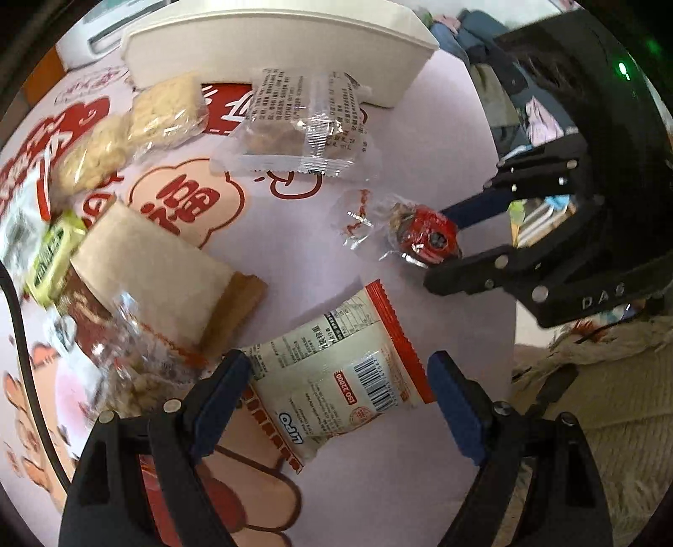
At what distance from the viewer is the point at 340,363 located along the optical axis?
0.118 meters

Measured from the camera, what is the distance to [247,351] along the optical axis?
117 mm

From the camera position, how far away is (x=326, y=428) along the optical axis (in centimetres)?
11.2

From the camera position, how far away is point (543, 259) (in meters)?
0.074

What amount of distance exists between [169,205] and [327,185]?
0.101 metres

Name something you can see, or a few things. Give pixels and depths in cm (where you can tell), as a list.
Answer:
- nut packet (131, 358)
- beige wafer pack (164, 278): 11.7 cm
- green packet (51, 257)
- white bin (269, 51)

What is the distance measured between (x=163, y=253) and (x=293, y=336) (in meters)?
0.087

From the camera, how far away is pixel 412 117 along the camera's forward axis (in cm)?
20.0

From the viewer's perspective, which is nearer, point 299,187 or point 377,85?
point 299,187

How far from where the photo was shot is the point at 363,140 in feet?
0.542

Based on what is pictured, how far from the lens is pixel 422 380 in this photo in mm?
123

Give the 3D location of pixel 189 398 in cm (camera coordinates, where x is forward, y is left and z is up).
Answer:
(7.2, 5.0, -3.9)

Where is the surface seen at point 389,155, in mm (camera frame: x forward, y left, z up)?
(175, -41, 97)

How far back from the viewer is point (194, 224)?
13.1 centimetres

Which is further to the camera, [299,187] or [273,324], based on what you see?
[299,187]

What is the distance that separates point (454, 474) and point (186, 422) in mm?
154

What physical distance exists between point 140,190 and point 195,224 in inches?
2.30

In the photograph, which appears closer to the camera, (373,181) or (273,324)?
(273,324)
